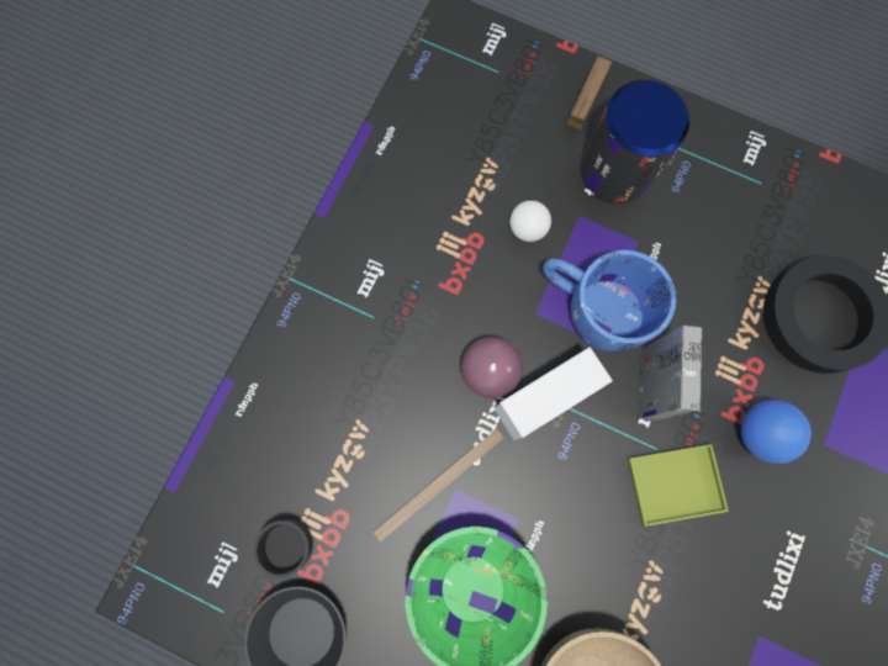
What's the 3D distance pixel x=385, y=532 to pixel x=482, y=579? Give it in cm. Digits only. 9.7
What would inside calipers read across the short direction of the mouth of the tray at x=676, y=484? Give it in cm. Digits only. 5.8
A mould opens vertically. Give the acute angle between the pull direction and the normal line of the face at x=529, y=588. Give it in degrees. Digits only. 66
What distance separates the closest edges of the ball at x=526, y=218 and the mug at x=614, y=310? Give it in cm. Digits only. 3.3
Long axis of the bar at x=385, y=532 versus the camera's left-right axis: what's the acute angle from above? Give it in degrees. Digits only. 39
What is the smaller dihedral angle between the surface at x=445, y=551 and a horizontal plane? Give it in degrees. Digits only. 62
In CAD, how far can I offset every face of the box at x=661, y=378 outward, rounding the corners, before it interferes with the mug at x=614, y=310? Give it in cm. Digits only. 0.5
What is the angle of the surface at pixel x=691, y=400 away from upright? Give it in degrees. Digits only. 90
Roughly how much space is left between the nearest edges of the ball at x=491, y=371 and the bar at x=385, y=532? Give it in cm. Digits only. 3.2
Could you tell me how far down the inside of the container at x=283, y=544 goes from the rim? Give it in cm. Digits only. 2.5
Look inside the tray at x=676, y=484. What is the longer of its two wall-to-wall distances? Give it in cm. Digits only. 7.5
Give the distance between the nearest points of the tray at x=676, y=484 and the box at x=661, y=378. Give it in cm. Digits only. 3.0
